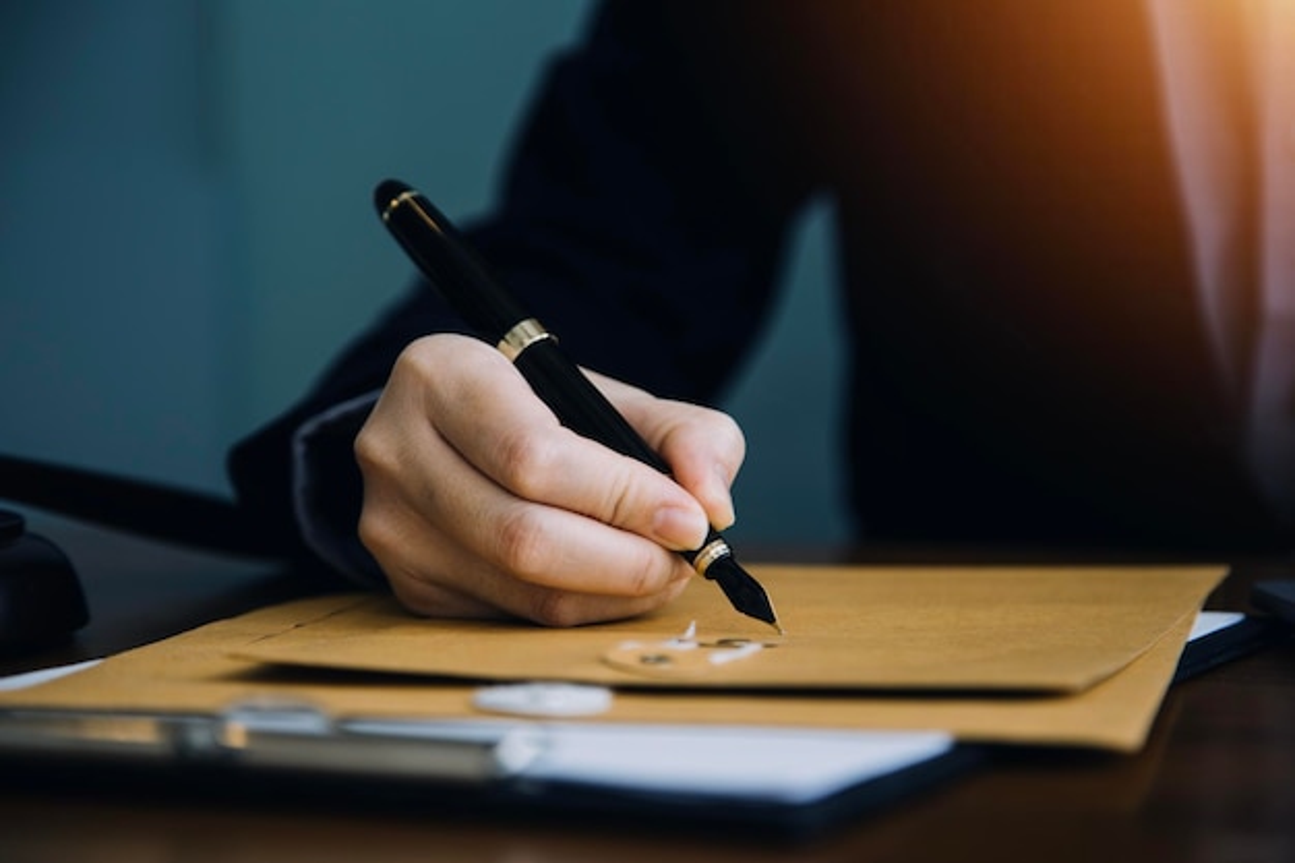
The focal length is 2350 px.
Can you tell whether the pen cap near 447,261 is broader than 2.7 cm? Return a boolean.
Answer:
False
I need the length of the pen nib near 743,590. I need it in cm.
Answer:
2.1
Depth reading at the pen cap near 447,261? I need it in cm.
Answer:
53.9
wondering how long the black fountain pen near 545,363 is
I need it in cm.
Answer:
13.6
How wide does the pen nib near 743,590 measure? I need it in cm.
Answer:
0.7
